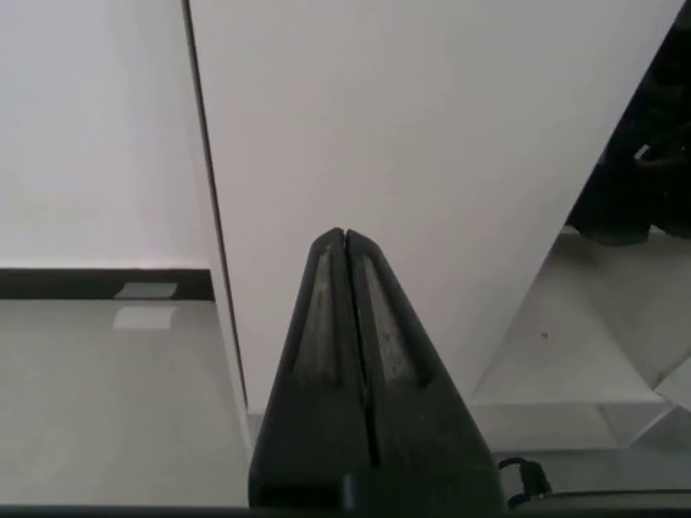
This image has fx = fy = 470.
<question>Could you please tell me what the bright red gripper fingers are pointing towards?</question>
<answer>The gripper fingers are black, not red; they point towards a white panel.</answer>
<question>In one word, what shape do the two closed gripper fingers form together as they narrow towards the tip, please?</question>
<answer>Triangular</answer>
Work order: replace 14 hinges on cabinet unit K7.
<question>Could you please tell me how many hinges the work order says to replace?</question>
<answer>The work order says to replace 14 hinges.</answer>
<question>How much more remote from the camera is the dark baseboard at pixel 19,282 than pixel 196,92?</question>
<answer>31.0 cm</answer>
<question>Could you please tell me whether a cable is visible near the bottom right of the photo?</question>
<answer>Yes, there is.</answer>
